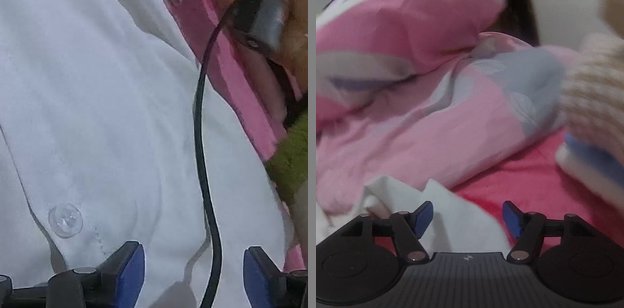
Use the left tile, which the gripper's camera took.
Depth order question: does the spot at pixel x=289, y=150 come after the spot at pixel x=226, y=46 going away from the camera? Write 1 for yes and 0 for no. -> 0
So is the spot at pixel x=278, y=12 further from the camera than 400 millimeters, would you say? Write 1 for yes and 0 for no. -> 0
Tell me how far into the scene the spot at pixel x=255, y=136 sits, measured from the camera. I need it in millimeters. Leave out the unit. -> 387
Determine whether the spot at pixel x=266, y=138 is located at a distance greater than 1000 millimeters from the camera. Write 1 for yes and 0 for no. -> 0
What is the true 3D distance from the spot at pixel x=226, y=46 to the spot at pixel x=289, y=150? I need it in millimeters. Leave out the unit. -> 194
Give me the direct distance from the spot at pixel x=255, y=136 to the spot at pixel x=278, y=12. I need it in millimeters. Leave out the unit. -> 129
